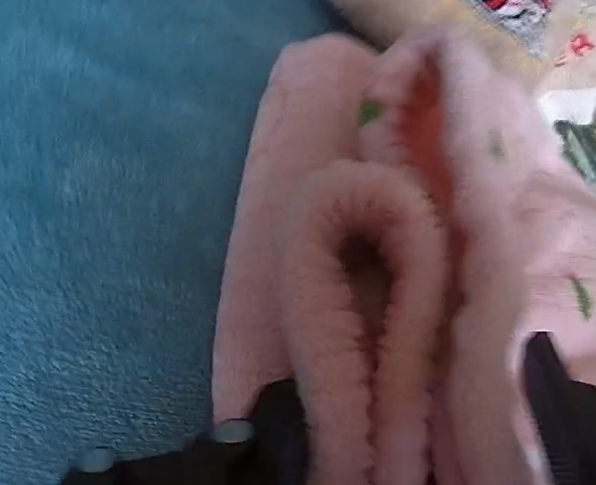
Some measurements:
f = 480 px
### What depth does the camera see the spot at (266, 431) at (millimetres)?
87

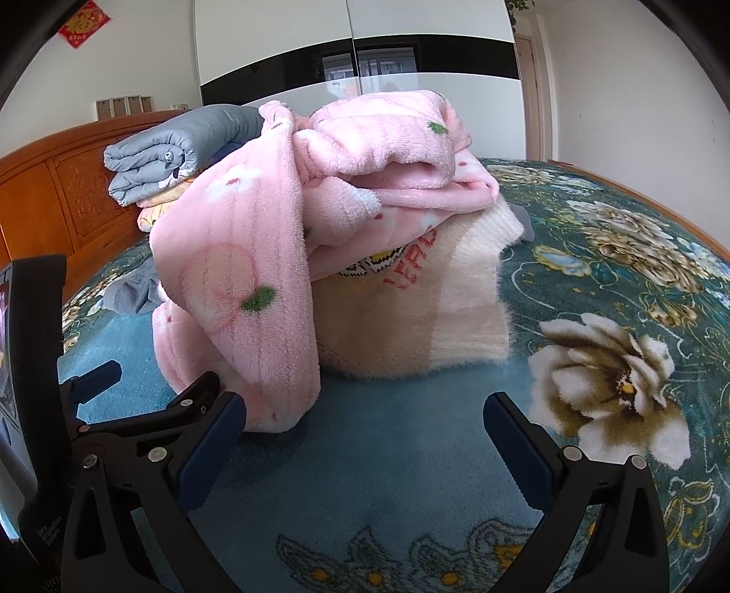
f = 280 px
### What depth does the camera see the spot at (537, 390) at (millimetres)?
142

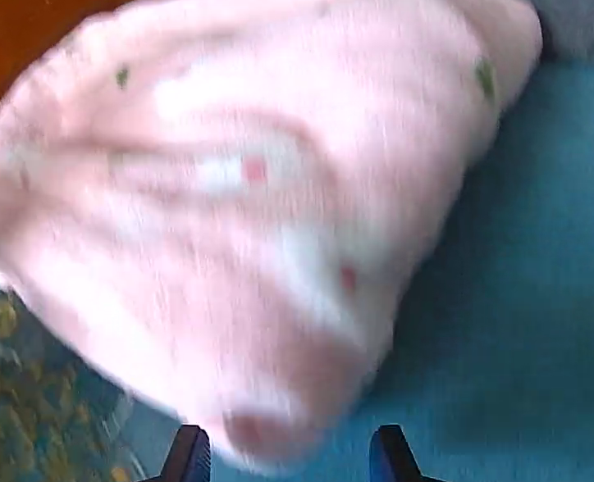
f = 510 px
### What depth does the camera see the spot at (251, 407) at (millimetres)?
110

